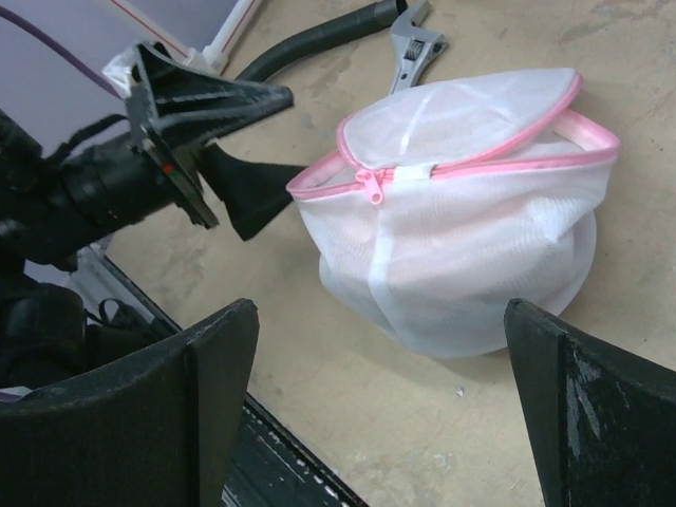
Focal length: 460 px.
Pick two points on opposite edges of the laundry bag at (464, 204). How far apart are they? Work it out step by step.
Real size ≈ 17.5 cm
Endpoints: (327, 288), (597, 124)
Size in the image = sqrt((597 - 327)^2 + (288 - 124)^2) = 316 px
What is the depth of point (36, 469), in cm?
5.7
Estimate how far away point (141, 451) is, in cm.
7.9
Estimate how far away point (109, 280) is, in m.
0.614
